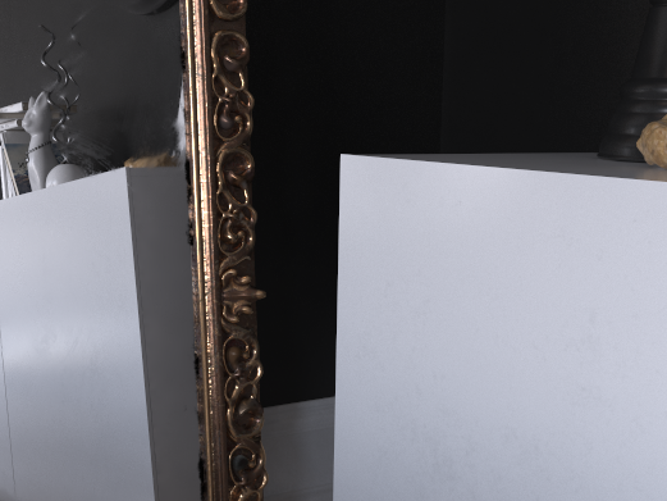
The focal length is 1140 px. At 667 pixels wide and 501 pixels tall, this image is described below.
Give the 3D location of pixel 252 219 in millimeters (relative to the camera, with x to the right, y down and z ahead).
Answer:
(-149, -56, 2115)

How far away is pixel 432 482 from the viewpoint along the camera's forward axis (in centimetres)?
163

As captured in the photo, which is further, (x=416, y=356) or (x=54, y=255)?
(x=54, y=255)

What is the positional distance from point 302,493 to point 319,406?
192 mm

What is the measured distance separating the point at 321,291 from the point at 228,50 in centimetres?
59

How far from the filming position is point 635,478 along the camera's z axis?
1318mm

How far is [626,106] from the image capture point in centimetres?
178

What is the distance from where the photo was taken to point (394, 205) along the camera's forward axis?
1665 millimetres

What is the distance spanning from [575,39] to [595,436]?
3.57 feet

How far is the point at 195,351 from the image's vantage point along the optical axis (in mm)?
2080

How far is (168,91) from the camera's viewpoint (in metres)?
2.04

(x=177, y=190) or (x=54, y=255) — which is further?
(x=177, y=190)

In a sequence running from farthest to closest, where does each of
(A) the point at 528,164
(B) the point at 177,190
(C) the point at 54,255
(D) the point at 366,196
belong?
1. (B) the point at 177,190
2. (C) the point at 54,255
3. (D) the point at 366,196
4. (A) the point at 528,164

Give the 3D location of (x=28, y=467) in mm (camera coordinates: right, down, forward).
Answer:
(-514, 365, 1902)

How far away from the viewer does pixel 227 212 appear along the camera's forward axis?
2.09 meters

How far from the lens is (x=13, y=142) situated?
6.16ft

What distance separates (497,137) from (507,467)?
1076 mm

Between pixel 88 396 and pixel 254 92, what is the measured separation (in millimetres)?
703

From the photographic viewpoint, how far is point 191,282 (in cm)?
207

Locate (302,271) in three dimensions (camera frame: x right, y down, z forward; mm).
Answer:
(-65, 44, 2403)

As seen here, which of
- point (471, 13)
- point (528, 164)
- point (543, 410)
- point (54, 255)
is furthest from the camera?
point (471, 13)

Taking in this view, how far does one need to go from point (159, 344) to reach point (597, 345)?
93cm

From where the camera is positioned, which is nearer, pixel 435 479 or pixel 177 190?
pixel 435 479
